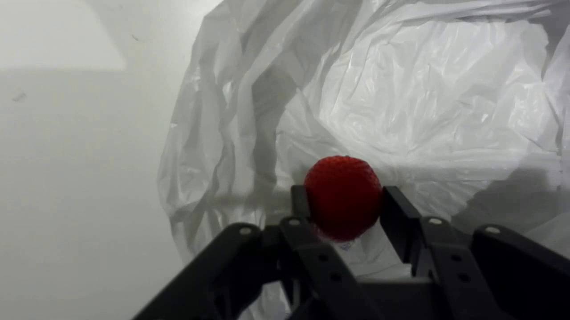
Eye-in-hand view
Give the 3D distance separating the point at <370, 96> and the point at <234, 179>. 10 centimeters
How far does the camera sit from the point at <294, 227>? 12 centimeters
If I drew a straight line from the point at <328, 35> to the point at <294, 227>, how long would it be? 13 centimeters
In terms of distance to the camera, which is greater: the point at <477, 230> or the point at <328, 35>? The point at <328, 35>
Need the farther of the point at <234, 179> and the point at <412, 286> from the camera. The point at <234, 179>
